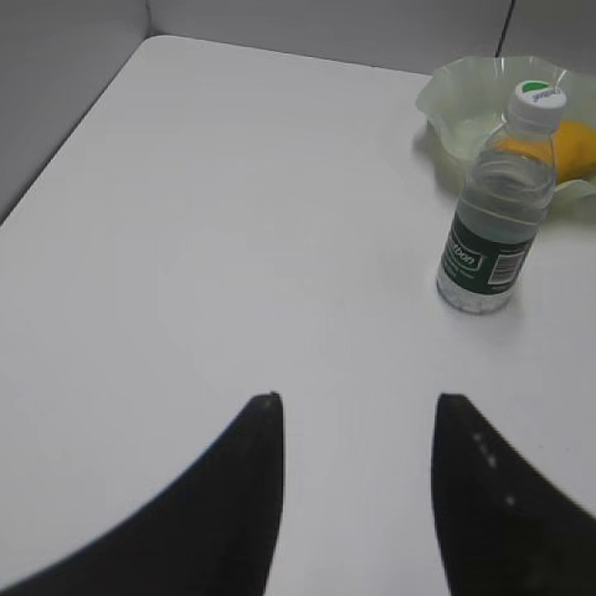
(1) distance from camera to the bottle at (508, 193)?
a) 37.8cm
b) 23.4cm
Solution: a)
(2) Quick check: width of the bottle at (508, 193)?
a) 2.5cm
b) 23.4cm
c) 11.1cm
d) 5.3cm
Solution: d)
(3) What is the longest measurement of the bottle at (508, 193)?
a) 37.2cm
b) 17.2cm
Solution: b)
